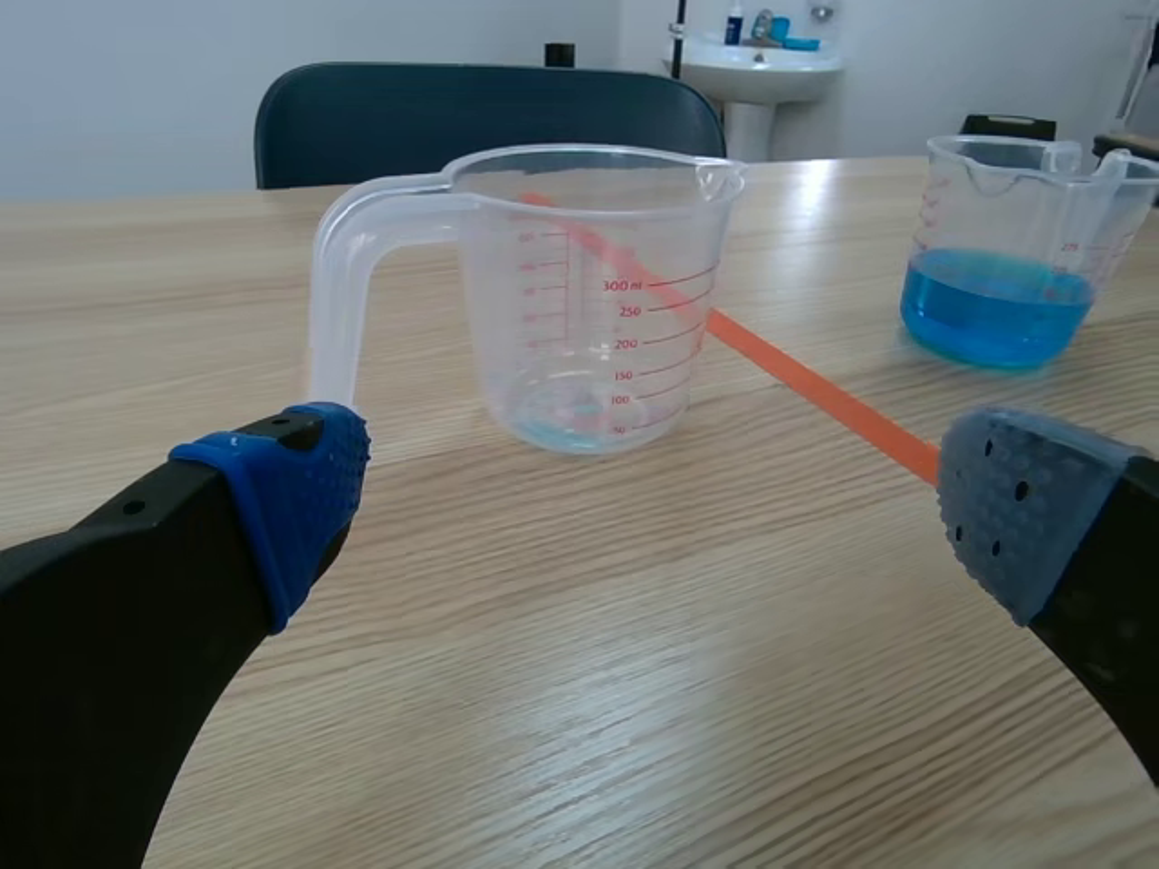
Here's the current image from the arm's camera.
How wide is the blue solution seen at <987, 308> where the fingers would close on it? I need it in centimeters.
5.0 cm
